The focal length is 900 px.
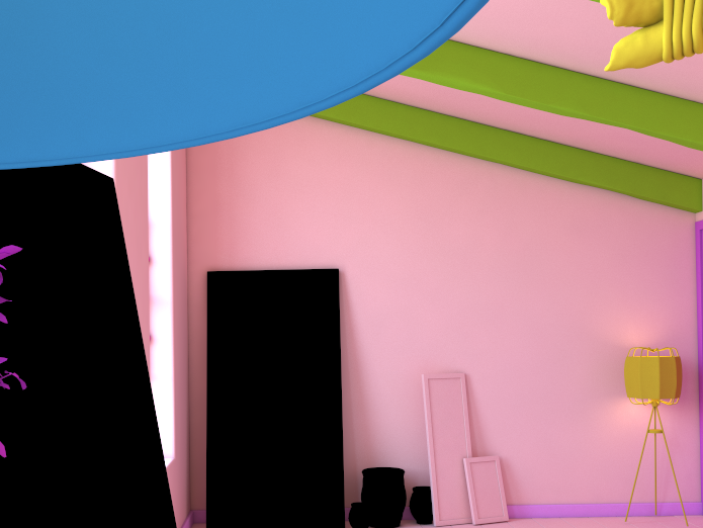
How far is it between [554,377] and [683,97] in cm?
274

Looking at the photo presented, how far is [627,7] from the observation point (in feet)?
7.50

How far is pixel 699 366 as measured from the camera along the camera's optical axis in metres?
8.06

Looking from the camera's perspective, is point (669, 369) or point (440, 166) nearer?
point (669, 369)

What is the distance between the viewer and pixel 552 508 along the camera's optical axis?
7.86 metres

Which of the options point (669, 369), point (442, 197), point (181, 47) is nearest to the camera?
point (181, 47)

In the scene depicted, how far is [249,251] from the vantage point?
7.86m

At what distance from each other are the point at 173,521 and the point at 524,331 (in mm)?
5309

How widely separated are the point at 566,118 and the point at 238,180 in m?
2.79

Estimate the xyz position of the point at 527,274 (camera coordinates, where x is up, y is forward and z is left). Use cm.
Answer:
(-10, 803, -154)

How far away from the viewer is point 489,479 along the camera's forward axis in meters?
7.71

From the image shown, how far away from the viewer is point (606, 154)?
8.01m

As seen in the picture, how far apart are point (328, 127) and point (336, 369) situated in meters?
2.13

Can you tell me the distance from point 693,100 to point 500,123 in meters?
1.87

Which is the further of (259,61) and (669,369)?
(669,369)

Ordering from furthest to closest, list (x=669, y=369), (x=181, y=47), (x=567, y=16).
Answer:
(x=669, y=369)
(x=567, y=16)
(x=181, y=47)

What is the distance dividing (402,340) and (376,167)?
5.05 feet

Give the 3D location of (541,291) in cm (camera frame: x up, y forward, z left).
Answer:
(-25, 803, -167)

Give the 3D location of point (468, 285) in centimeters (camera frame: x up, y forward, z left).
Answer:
(-20, 799, -103)

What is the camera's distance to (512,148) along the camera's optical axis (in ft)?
26.2

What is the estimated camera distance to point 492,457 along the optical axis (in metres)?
7.79

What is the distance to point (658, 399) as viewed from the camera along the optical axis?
7.51m
